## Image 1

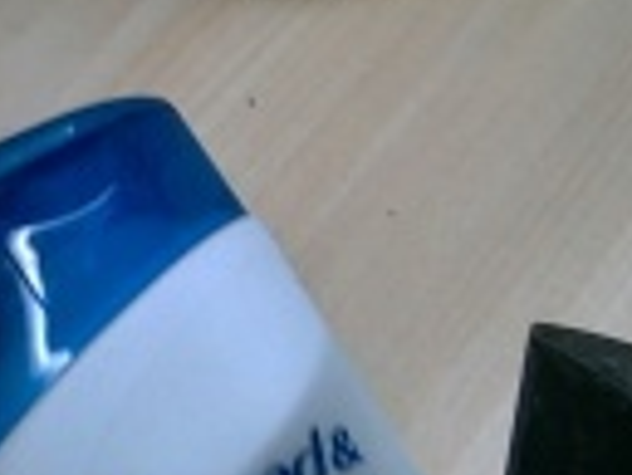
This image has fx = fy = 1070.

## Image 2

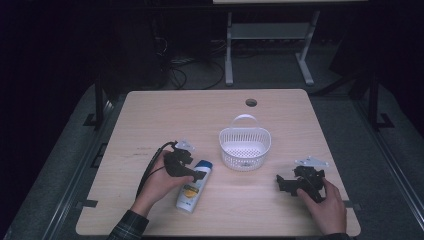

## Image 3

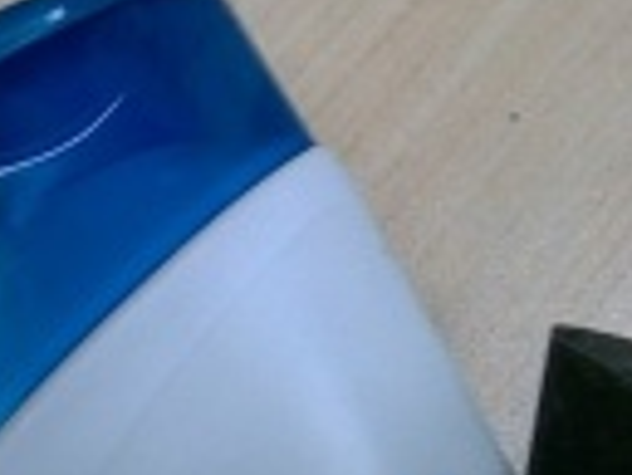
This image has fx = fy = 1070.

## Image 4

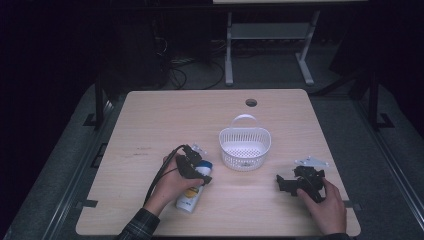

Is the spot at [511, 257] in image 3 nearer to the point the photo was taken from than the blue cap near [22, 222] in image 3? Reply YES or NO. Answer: NO
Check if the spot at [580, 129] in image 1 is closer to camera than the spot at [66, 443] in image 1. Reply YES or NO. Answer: NO
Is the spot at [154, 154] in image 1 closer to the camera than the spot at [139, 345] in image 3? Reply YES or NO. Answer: NO
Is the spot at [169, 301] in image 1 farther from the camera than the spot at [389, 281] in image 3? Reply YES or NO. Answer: YES
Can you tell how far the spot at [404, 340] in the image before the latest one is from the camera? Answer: 8.4 centimeters
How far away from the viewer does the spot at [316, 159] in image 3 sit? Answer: 8.8 centimeters
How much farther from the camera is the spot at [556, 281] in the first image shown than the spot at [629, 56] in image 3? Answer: 4.1 centimeters
